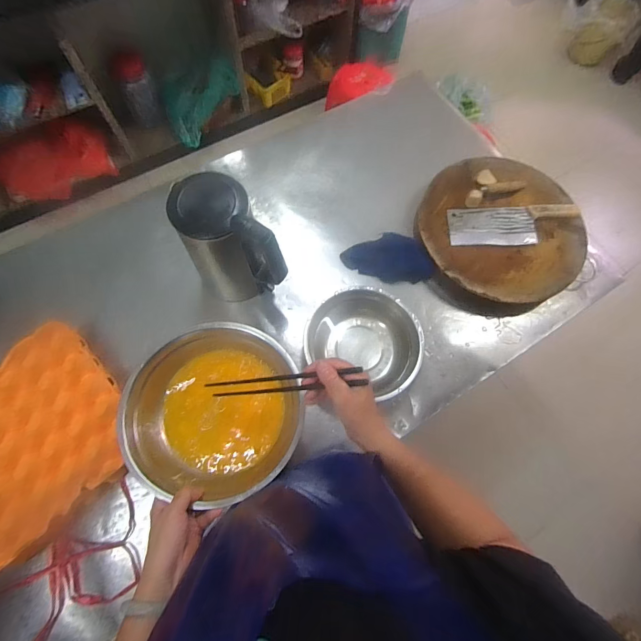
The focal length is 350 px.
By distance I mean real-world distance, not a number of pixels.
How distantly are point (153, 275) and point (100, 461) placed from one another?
46.0cm

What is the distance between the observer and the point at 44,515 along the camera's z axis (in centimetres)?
56.6

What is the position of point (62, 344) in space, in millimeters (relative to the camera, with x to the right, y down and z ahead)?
(-472, 43, 639)

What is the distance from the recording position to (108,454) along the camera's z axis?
58.9 centimetres

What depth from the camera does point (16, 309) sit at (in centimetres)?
71.6

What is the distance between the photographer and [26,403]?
61.2 centimetres

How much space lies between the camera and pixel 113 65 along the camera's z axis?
164.0 cm

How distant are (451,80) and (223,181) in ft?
7.148

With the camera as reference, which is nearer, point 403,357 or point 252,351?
point 252,351

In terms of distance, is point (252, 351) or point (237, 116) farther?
point (237, 116)

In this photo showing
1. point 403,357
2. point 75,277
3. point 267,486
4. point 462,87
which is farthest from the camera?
point 462,87

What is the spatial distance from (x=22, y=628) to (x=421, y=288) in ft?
3.140

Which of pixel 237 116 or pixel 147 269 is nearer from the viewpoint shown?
pixel 147 269

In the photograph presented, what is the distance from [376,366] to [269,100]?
186.4 cm

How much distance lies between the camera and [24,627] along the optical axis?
0.583 metres

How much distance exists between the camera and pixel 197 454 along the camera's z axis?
0.584 metres

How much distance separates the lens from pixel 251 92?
1.862 meters

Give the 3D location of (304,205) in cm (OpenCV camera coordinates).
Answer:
(-4.1, -28.5, 86.5)

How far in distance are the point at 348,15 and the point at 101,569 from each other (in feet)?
7.851

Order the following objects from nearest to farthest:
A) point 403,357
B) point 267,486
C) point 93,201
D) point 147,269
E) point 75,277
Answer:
point 267,486
point 403,357
point 75,277
point 147,269
point 93,201

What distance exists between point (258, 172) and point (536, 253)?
2.272ft

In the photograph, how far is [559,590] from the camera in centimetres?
32.0

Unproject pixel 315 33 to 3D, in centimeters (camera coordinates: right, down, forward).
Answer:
(-2.7, -152.0, 184.6)
